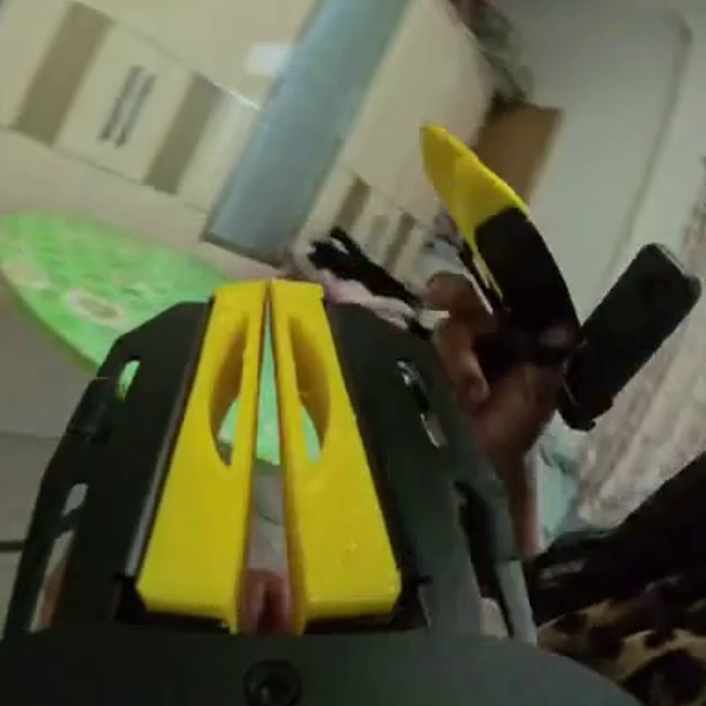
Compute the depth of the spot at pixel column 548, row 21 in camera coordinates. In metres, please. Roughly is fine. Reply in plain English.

2.6 metres or so.

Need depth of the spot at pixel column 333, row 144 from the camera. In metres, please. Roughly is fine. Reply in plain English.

I'd say 1.9 metres.

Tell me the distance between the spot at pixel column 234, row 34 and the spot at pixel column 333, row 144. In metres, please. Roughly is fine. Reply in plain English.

It's about 0.6 metres.

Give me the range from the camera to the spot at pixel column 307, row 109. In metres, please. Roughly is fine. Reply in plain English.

Maybe 1.7 metres.

